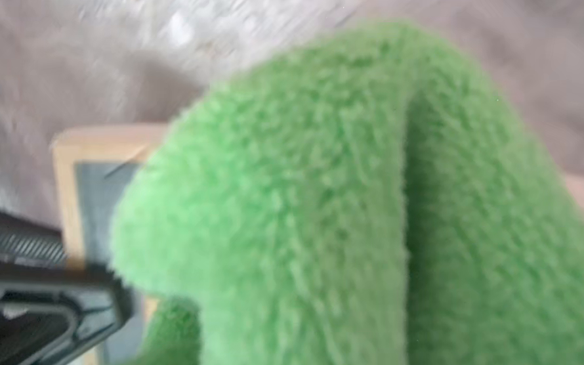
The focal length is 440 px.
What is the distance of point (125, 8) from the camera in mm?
154

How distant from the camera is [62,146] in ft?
0.453

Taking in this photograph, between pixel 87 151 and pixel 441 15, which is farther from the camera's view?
pixel 87 151

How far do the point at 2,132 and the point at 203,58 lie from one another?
0.497 ft

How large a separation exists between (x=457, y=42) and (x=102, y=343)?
0.125 meters

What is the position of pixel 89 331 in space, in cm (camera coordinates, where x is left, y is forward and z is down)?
(5.9, 13.5, 3.9)

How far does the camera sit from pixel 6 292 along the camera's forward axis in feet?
0.418

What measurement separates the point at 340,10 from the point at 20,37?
17.1 centimetres

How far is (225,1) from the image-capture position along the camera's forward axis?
0.419 feet

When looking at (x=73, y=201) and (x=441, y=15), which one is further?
(x=73, y=201)

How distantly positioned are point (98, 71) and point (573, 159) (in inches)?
6.31

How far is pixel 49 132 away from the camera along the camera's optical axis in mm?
200

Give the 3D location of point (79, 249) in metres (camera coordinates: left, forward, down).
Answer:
(0.066, 0.141, 0.018)

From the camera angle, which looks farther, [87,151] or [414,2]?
[87,151]

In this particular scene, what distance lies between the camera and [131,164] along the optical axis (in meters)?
0.135

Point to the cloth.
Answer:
[413, 268]

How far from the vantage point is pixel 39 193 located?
21.5cm

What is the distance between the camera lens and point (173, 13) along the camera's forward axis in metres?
0.141
